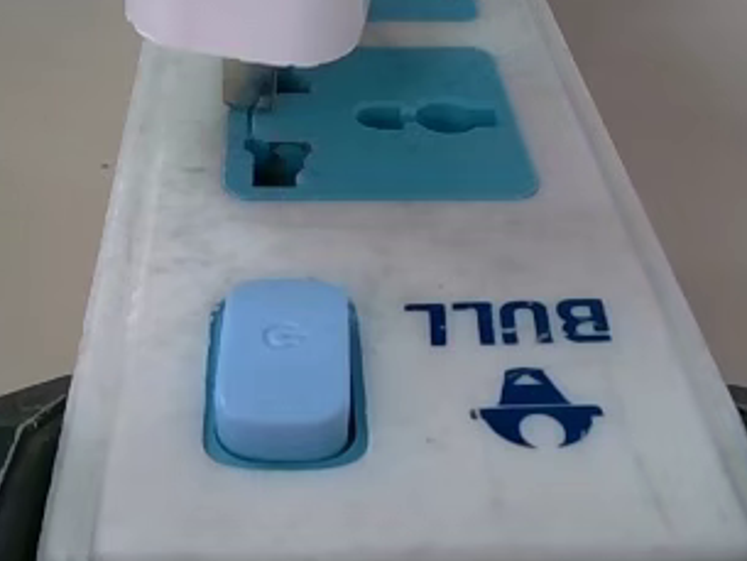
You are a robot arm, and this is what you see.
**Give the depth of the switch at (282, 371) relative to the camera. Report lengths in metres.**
0.074 m or so.

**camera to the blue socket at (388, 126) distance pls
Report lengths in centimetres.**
About 11.0 cm.

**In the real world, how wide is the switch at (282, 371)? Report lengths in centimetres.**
Approximately 1.1 cm.

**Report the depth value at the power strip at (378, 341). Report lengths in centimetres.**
Around 8.1 cm.

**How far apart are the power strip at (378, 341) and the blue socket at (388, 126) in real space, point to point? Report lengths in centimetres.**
Roughly 3.7 cm in a straight line.

